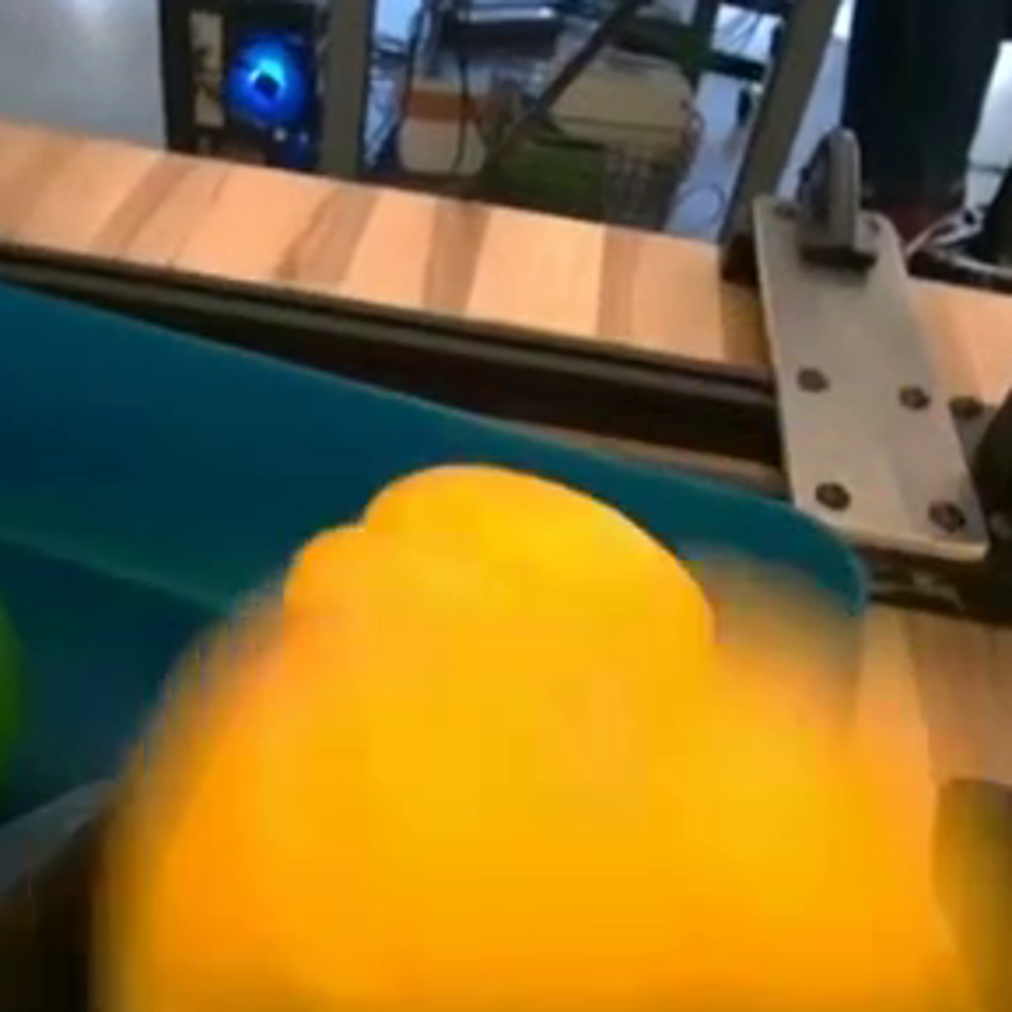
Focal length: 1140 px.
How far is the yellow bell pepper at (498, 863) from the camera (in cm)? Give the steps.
True size ≈ 7.0 cm
Edges: (110, 863), (936, 863)
Size in pixels = 936 - 110 = 826 px
Depth = focal length · true size / size in pixels = 1140 · 7.0 / 826 = 9.7 cm
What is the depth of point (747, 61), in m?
2.154
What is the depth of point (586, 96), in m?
2.205
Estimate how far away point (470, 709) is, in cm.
10.0
